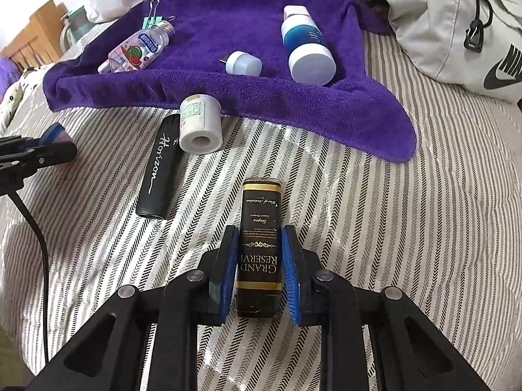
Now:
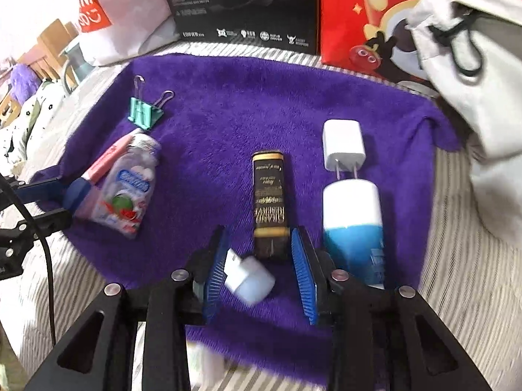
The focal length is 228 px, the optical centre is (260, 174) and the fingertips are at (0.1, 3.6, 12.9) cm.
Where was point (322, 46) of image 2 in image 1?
out of view
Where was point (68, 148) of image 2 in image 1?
[88, 48]
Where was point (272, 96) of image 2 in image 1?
[250, 9]
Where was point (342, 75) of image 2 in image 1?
out of view
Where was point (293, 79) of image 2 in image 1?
out of view
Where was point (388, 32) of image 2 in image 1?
out of view
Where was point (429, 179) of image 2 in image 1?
[359, 36]
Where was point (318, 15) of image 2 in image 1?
out of view
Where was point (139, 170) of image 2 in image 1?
[156, 36]
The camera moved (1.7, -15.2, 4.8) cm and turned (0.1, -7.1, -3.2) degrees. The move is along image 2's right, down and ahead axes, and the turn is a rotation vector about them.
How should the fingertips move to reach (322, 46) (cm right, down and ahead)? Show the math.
Match in image 1: out of view, so can't triangulate
Depth ≈ 21.8 cm
Right of the camera ≈ 6.9 cm
Down from the camera ≈ -14.2 cm
From the fingertips = (right, down, depth) - fingertips = (6.9, -14.2, 21.8) - (0.1, 3.6, 12.9) = (6.8, -17.8, 8.9) cm
Between the fingers? no
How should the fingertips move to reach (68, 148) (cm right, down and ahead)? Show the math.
Match in image 1: (88, 48)
Lens distortion: too large to triangulate
Depth ≈ 18.5 cm
Right of the camera ≈ -21.2 cm
Down from the camera ≈ -2.8 cm
From the fingertips = (right, down, depth) - fingertips = (-21.2, -2.8, 18.5) - (0.1, 3.6, 12.9) = (-21.3, -6.4, 5.6) cm
Between the fingers? no
